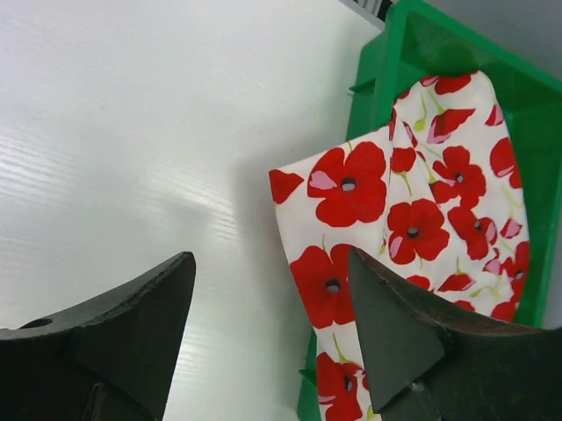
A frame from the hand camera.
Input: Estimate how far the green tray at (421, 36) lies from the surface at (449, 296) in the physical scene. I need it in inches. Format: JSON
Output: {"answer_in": 9}
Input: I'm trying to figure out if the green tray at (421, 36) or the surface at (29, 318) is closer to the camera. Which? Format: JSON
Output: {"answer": "surface at (29, 318)"}
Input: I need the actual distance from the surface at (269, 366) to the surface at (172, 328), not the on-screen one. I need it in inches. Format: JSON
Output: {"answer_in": 8}
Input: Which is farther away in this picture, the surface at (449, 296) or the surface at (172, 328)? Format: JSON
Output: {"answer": "surface at (449, 296)"}
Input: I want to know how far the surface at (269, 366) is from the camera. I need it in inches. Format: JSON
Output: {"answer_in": 12}
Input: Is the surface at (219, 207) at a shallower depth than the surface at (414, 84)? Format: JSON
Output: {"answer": true}
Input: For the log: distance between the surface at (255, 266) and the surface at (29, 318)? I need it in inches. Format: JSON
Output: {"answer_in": 6}
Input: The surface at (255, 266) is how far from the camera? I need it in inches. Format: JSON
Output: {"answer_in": 11}
